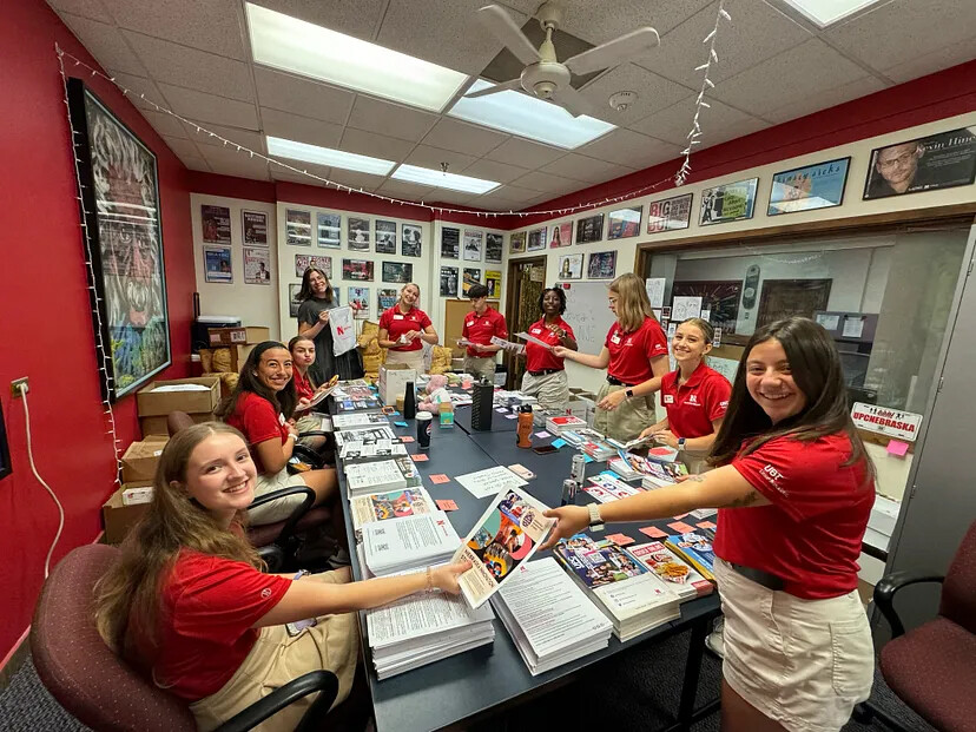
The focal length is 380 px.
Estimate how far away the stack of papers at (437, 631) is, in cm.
91.2
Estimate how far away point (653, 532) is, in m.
1.391
